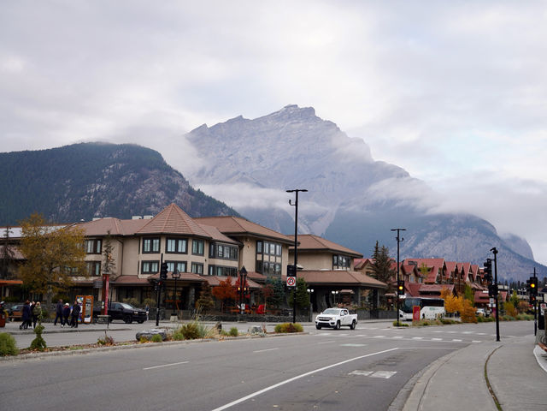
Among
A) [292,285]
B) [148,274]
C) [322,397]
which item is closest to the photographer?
[322,397]

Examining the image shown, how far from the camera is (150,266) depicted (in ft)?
222

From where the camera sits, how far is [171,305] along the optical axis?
216 ft

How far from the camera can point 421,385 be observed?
1329cm

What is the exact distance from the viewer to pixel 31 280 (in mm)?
57562

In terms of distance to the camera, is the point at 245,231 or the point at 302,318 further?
the point at 245,231

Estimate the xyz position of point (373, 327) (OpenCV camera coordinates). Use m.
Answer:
(9.08, 11.01, 50.91)

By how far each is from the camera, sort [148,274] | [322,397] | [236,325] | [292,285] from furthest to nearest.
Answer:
[148,274] > [236,325] > [292,285] > [322,397]

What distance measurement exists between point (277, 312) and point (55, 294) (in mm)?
25293

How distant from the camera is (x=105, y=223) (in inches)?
2908

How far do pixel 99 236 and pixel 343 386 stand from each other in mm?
61855

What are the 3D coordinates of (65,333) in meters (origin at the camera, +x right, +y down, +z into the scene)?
(-11.51, 7.06, 31.14)

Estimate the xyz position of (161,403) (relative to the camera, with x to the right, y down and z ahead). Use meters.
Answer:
(-1.99, 3.53, 10.06)

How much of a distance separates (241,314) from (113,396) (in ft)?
148

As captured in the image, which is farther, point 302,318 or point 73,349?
point 302,318

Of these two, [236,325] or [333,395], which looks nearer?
[333,395]

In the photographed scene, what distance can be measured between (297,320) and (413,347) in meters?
30.6

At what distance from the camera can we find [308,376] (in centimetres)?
1458

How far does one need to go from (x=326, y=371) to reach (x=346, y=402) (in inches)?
194

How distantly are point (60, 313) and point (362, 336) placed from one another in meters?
19.5

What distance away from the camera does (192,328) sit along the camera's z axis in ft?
83.8

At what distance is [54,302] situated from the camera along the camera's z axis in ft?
226

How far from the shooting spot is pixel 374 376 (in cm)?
1529
